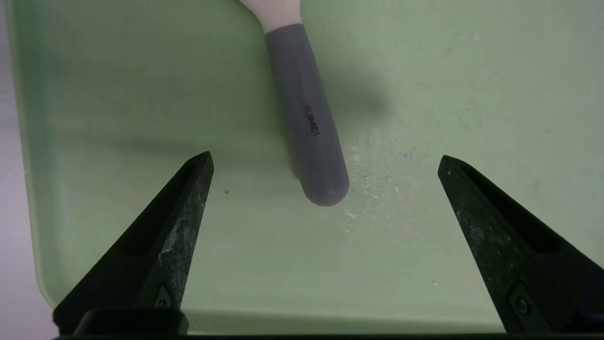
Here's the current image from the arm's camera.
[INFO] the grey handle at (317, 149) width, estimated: 2.0 centimetres.
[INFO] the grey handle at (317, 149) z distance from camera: 14.0 centimetres.
